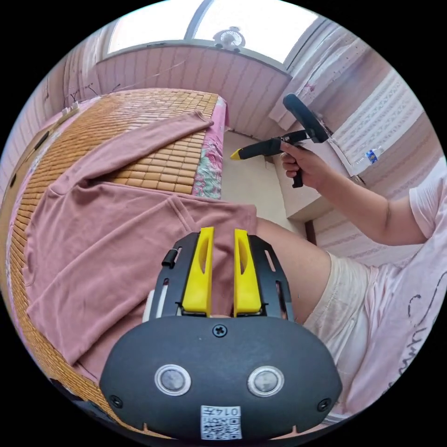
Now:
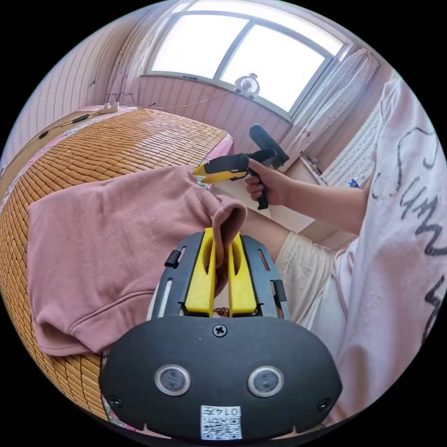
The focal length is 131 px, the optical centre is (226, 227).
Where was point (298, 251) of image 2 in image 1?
[339, 287]
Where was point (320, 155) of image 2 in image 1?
[325, 109]
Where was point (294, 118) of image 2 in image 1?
[291, 70]
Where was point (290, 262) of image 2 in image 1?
[332, 301]
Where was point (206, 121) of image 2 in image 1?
[186, 85]
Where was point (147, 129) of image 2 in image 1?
[118, 121]
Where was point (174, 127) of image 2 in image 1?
[151, 105]
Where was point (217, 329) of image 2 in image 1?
on the gripper
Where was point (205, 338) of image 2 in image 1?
on the gripper
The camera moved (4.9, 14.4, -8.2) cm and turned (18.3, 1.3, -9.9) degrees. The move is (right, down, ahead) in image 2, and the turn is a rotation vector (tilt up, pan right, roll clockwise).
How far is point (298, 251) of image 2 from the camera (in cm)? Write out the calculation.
Same point in image 1: (339, 287)
Lens distortion: too large to triangulate
Estimated depth ~ 20.3 cm
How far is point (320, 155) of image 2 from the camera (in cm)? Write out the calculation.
Same point in image 1: (325, 109)
Lens distortion: too large to triangulate
Estimated depth ~ 118.5 cm
